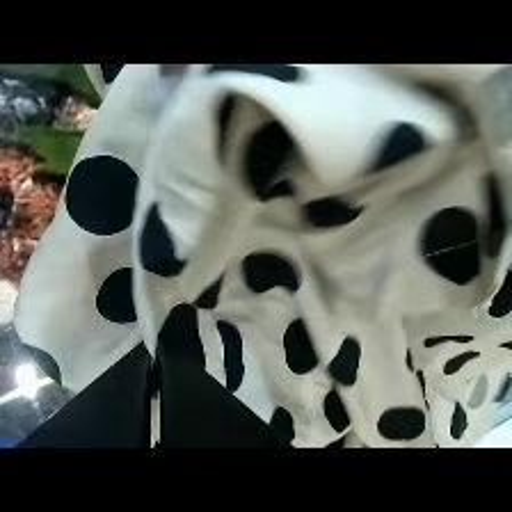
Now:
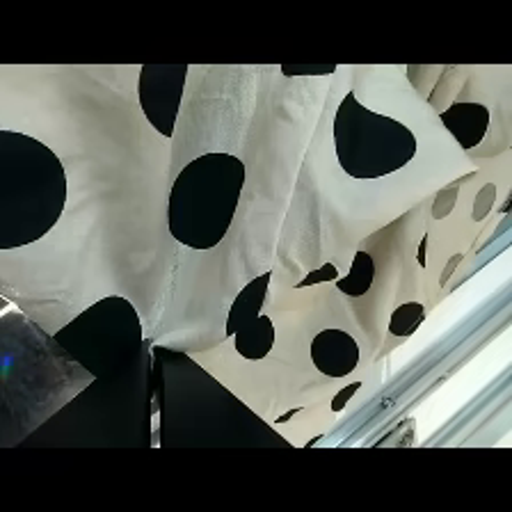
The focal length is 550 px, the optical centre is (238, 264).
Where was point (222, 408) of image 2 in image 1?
on the gripper
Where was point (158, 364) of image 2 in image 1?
on the gripper
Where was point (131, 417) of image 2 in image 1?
on the gripper
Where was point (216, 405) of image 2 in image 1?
on the gripper
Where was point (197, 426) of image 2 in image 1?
on the gripper
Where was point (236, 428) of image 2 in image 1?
on the gripper
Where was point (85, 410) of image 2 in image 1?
on the gripper
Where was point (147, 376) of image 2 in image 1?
on the gripper
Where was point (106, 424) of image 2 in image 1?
on the gripper
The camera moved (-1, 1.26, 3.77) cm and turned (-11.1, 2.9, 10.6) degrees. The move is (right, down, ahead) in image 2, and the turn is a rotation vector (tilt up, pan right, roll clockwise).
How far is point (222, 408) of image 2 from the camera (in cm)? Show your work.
In image 1: it moves with the camera, so can't triangulate
Depth ~ 11.4 cm
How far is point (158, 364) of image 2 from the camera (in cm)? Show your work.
In image 1: it moves with the camera, so can't triangulate
Depth ~ 14.0 cm
